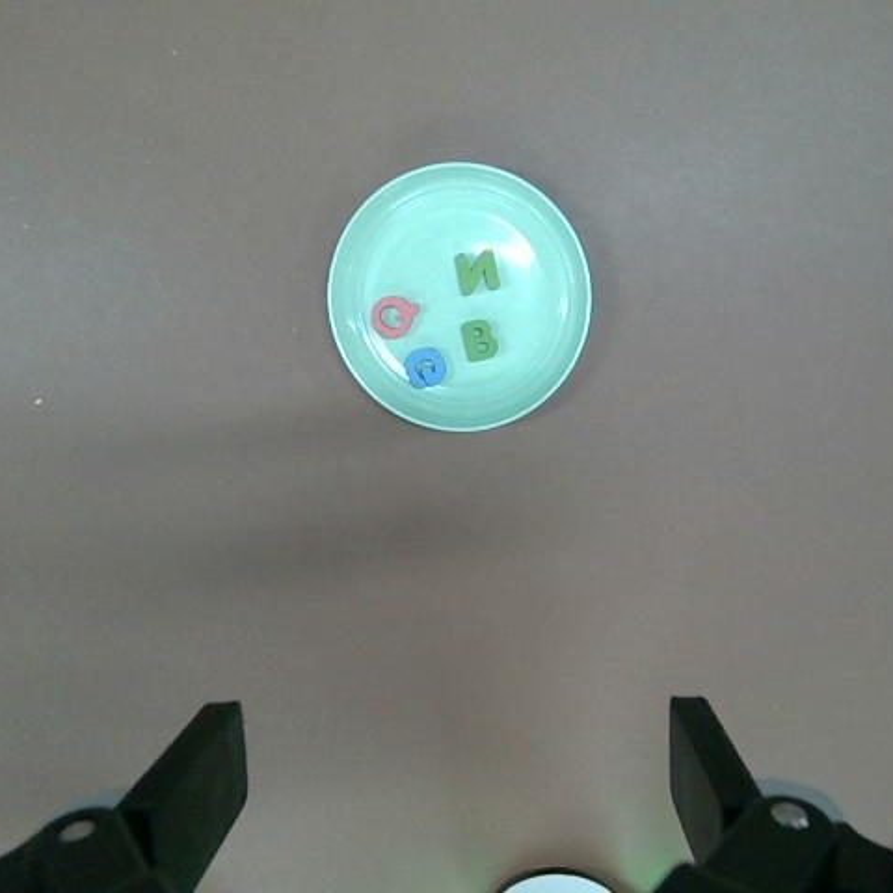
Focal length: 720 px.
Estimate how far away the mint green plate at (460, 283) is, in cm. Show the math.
Real size ≈ 19.7 cm
Edges: (365, 203), (553, 391)
Size in the image = √((553 − 365)² + (391 − 203)²) = 266 px
Distance = focal length × real size / size in the image = 720 × 19.7 / 266 = 53.3 cm
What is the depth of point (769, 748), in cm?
63.9
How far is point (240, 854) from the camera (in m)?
0.685
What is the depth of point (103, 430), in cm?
59.5
